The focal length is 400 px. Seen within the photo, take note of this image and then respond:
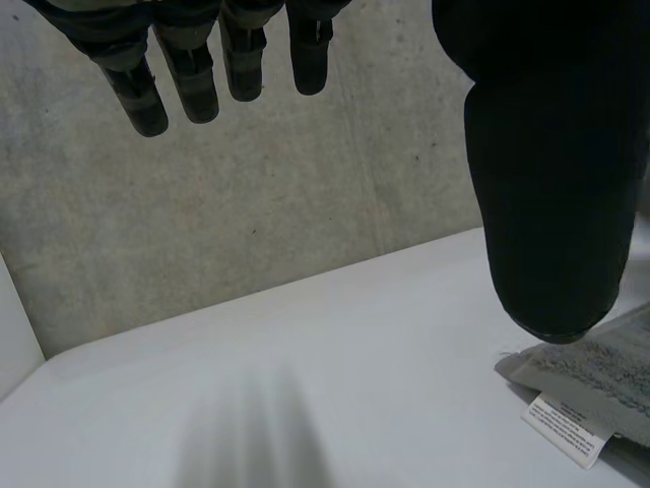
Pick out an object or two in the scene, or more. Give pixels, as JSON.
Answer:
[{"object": "white printed label", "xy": [569, 428]}]

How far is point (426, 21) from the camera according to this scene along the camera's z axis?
1.10 meters
